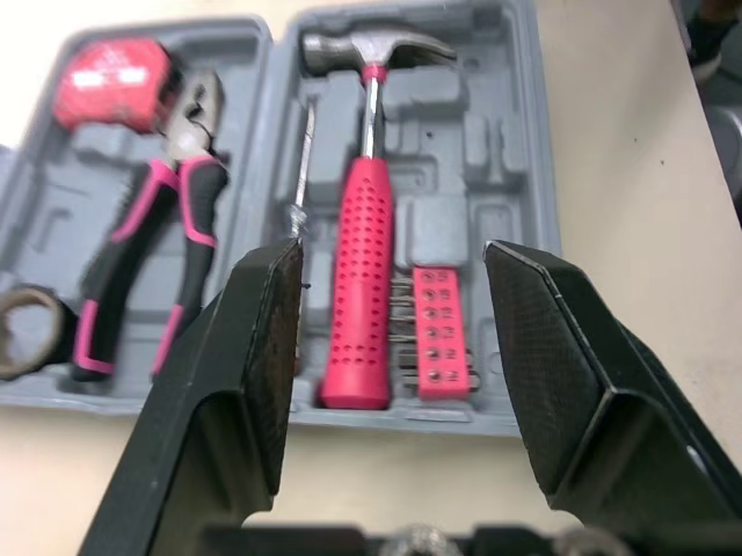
the pink bit strip est. width ... 1.7 cm.
the pink bit strip longest visible dimension ... 4.7 cm.
the pink-handled hammer camera distance ... 17.3 cm.
